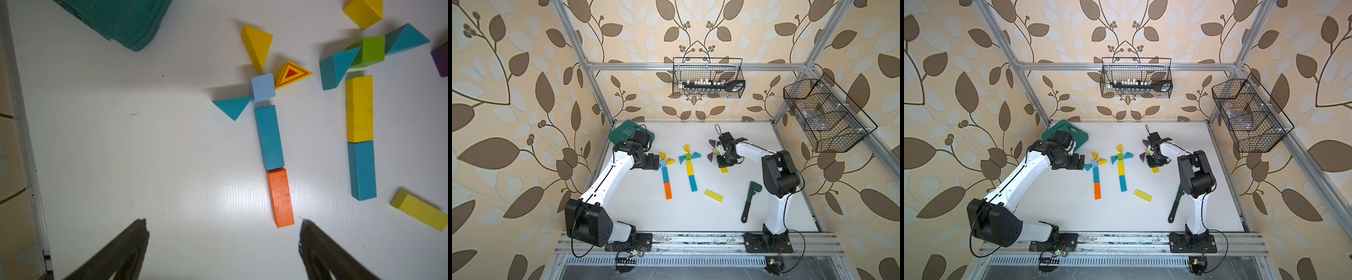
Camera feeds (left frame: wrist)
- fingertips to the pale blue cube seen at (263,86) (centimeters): 17.4
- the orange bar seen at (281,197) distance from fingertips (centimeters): 18.1
